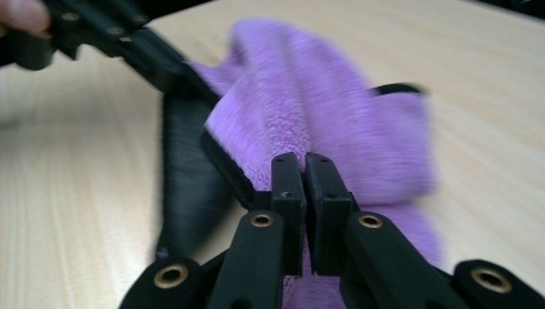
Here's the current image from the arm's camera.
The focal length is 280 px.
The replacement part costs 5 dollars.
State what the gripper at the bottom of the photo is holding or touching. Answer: the purple cloth
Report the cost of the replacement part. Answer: 5 dollars
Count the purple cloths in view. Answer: one
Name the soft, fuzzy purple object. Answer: a cloth
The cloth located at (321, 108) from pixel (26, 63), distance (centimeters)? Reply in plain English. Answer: Just about 22.7cm.
